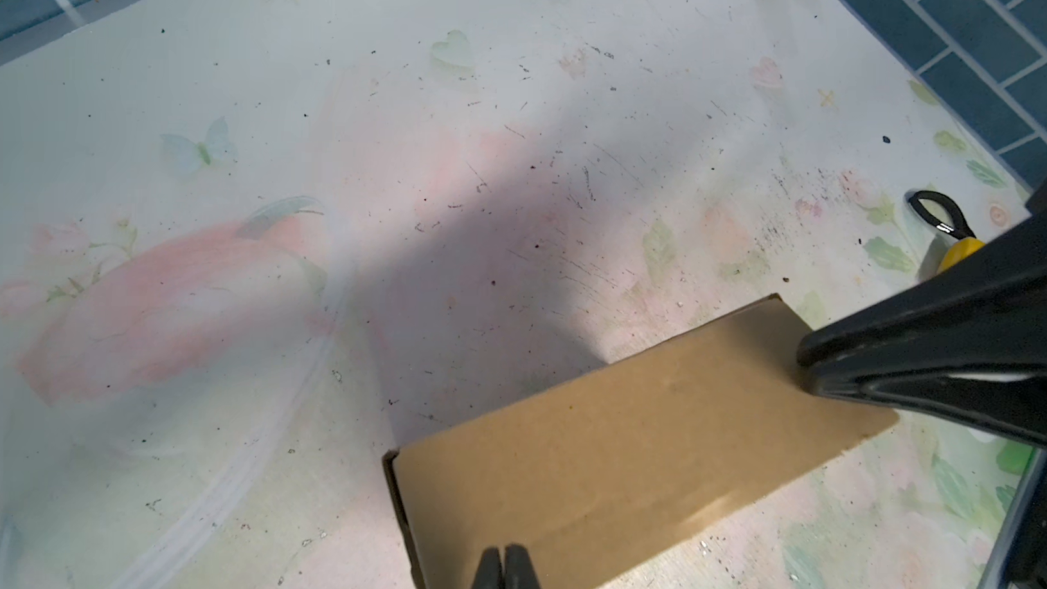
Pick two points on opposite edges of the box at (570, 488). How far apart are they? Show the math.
True size ≈ 12.7 cm
Edges: (410, 557), (802, 390)
Size in pixels = √((802 − 410)² + (557 − 390)²) = 426 px
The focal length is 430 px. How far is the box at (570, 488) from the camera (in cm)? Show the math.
Distance = focal length × true size ÷ size in pixels = 430 × 12.7 ÷ 426 = 12.8 cm
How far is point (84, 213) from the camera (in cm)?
26.7
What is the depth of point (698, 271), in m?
0.344
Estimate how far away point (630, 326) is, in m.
0.320
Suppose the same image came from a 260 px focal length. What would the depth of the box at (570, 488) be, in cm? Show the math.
Distance = focal length × true size ÷ size in pixels = 260 × 12.7 ÷ 426 = 7.8 cm
